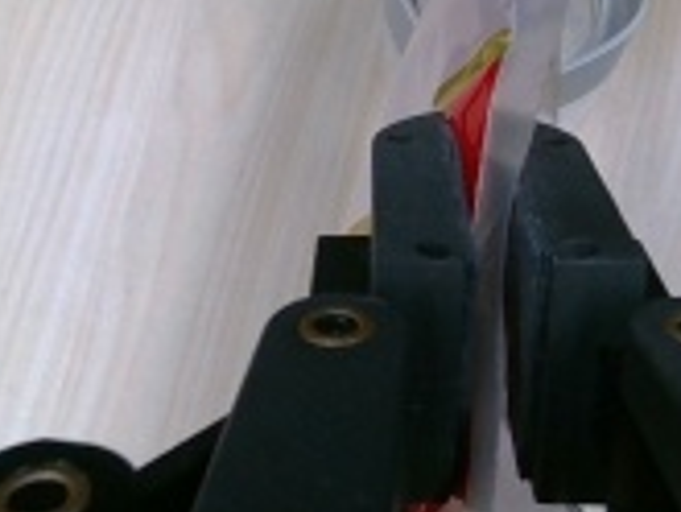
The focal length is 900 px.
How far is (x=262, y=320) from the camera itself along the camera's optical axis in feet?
1.170

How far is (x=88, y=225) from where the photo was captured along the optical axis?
368 millimetres

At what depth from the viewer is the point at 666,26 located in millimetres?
370

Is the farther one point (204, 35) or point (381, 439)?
point (204, 35)

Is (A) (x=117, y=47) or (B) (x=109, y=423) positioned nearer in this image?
(B) (x=109, y=423)

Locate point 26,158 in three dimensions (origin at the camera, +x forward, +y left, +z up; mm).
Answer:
(375, 127, 40)

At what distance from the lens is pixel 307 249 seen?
0.361 meters

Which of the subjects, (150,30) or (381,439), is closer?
(381,439)

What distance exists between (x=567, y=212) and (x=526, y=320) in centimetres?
1.3

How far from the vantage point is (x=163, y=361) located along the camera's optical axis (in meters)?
0.356

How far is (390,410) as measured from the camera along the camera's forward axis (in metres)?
0.068

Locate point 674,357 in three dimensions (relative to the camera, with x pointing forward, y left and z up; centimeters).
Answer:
(7.2, -2.7, -0.8)

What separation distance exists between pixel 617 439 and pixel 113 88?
1.086 ft

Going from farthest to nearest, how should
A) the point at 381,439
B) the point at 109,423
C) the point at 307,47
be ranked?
the point at 307,47 → the point at 109,423 → the point at 381,439

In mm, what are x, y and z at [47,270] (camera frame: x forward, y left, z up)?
(365, 115, -5)

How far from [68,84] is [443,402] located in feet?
1.075

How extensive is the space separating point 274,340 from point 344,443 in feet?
0.047

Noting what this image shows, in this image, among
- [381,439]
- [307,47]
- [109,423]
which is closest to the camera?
[381,439]

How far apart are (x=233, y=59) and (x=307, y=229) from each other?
80 millimetres

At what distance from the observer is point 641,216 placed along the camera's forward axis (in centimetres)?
35.6

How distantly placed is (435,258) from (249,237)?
281mm

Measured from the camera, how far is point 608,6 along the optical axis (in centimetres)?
27.3

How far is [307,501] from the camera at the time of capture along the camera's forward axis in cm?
6.0
